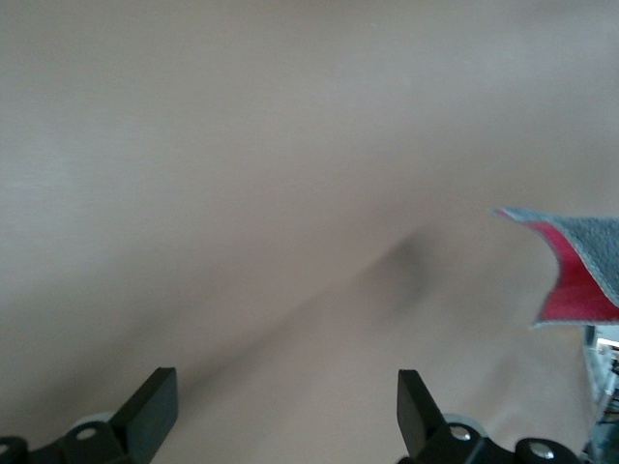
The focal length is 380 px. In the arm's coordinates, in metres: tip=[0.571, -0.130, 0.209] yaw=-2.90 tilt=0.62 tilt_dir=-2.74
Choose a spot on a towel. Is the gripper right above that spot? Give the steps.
Towel: pixel (598, 282)
Where the gripper would land: (167, 307)
Gap right in the picture ≈ 0.332 m
Gap up in the picture ≈ 0.015 m
Picture right, in the arm's axes = (cos(yaw), sin(yaw)) = (cos(-2.90), sin(-2.90)) = (-0.971, -0.239)
Picture up, in the arm's axes = (-sin(yaw), cos(yaw)) = (0.239, -0.971)
Move = gap right × picture right + gap up × picture up = 0.332 × (-0.971, -0.239) + 0.015 × (0.239, -0.971) = (-0.319, -0.094) m
Goal = tip + move = (0.571, -0.130) + (-0.319, -0.094) = (0.252, -0.224) m
Distance to move = √((-0.319)² + (-0.094)²) = 0.333 m
Lined up (within 0.02 m)? 0.333 ≥ 0.02, so no
